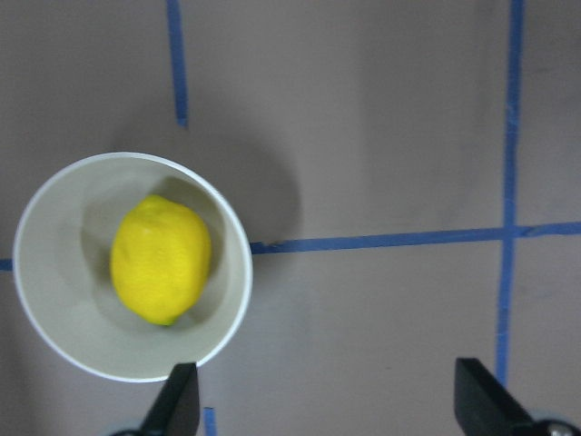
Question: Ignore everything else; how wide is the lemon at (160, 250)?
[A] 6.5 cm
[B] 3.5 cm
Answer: [A] 6.5 cm

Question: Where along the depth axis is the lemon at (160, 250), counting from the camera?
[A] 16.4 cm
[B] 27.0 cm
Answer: [B] 27.0 cm

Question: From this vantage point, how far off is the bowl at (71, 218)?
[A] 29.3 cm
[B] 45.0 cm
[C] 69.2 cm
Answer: [A] 29.3 cm

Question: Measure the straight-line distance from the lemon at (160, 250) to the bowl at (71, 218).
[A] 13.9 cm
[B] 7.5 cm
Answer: [B] 7.5 cm

